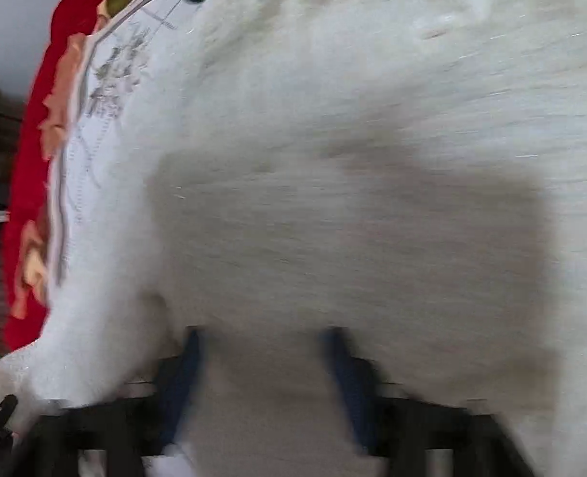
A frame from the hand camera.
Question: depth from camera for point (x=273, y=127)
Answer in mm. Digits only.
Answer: 114

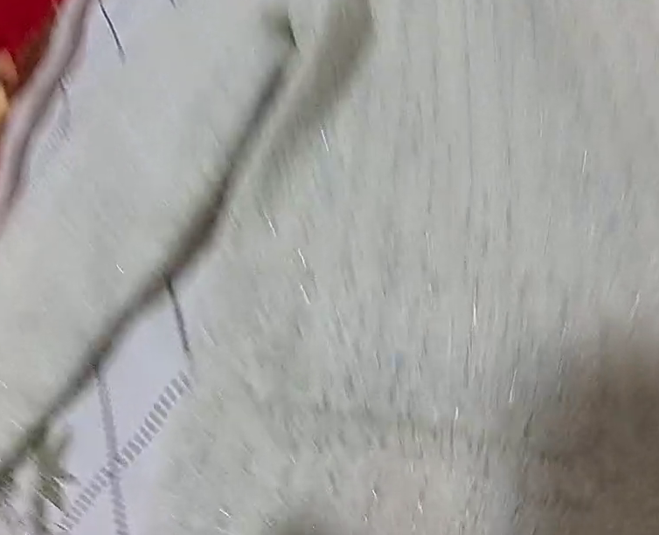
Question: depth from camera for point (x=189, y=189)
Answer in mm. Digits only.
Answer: 245

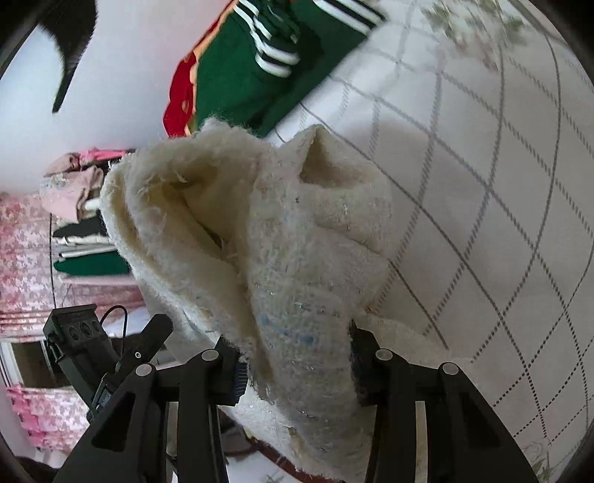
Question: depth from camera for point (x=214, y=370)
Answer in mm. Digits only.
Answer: 69

